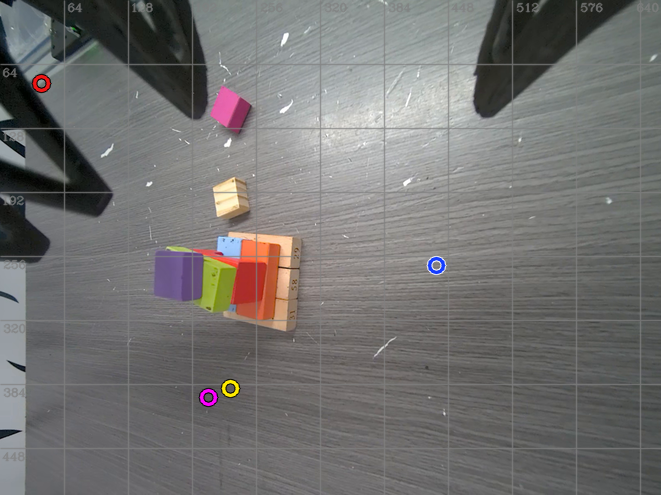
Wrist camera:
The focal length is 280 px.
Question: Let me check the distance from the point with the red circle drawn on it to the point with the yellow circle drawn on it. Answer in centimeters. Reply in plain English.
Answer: Approximately 60.2 centimeters.

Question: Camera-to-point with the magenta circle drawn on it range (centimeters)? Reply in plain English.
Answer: 29.6 centimeters or so.

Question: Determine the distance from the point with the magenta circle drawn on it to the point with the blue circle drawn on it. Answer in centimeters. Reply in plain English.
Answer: ~26.6 centimeters

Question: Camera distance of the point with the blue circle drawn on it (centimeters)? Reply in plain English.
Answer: About 19.1 centimeters from the camera.

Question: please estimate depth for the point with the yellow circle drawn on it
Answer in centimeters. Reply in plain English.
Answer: Approximately 28.1 centimeters.

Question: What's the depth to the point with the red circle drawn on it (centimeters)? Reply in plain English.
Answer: Around 51.2 centimeters.

